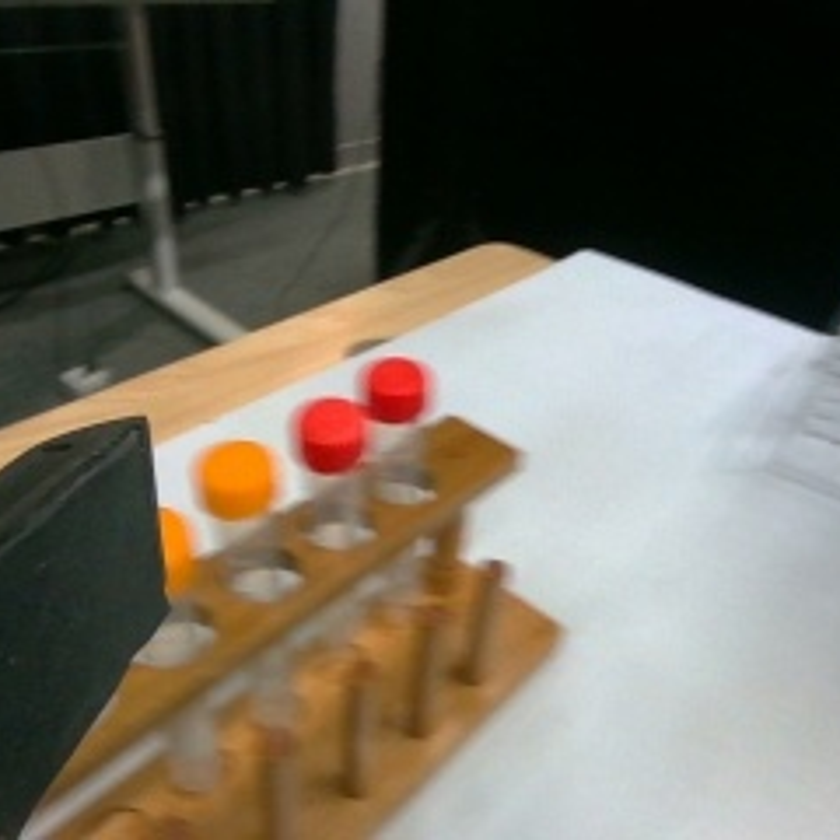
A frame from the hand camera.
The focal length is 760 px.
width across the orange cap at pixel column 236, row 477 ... 19 millimeters
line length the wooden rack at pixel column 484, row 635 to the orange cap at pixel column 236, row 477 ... 113 millimeters
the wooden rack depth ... 263 millimeters
